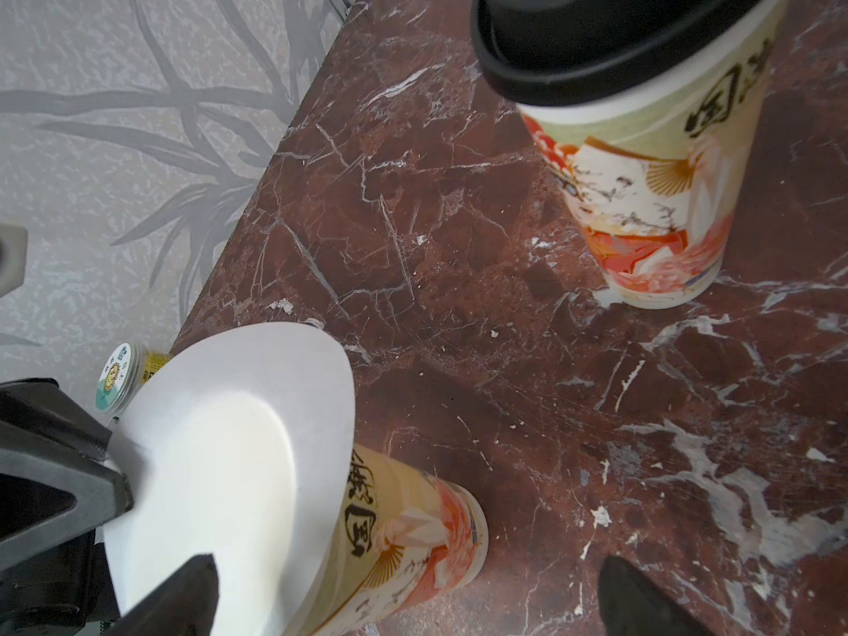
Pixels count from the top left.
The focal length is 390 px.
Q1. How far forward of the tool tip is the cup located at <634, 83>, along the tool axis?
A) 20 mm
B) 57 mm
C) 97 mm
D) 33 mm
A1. B)

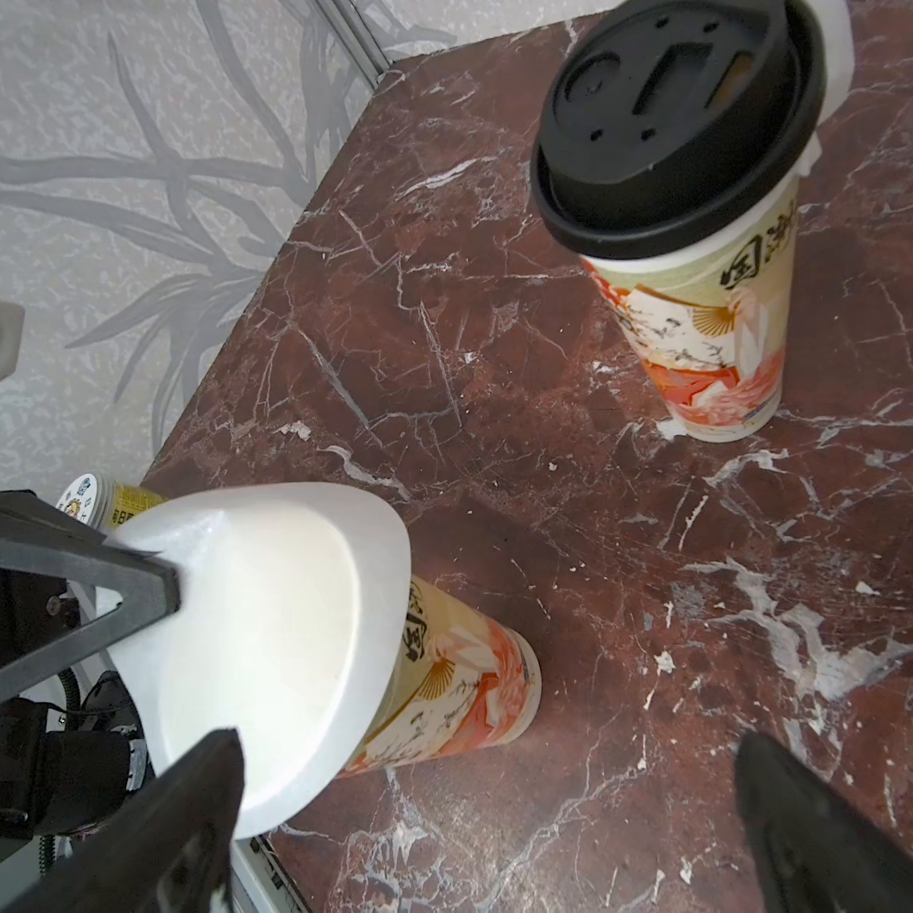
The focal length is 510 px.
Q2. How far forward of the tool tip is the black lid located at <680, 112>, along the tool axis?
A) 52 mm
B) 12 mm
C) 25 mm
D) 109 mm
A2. D)

